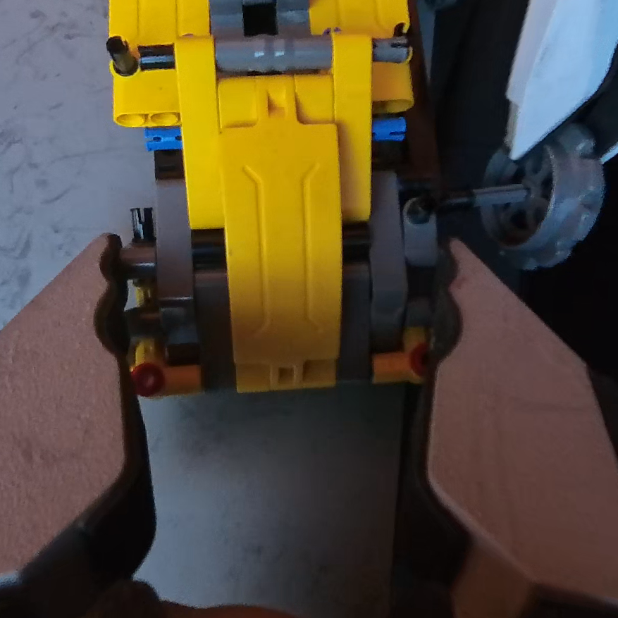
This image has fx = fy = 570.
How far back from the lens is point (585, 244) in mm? 237
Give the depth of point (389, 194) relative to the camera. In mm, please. 130
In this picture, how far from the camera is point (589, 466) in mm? 77
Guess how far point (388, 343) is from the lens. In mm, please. 135
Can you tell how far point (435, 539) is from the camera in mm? 72
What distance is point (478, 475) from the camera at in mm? 75
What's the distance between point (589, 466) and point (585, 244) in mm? 183
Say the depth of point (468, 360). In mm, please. 93
